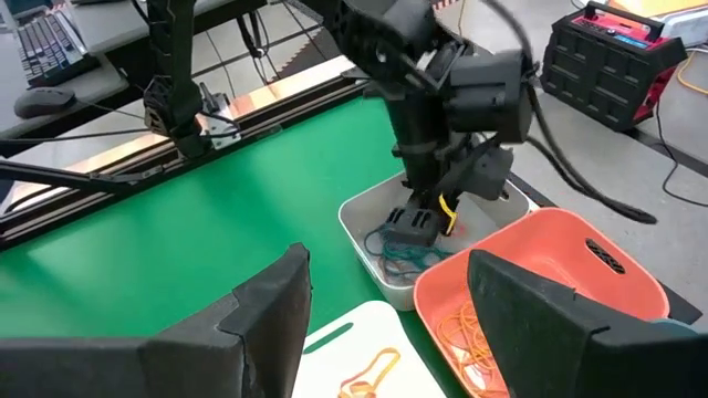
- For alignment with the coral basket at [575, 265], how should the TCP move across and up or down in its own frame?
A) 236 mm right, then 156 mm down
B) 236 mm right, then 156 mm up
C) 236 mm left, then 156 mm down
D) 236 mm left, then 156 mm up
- A
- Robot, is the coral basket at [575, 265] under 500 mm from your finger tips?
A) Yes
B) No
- A
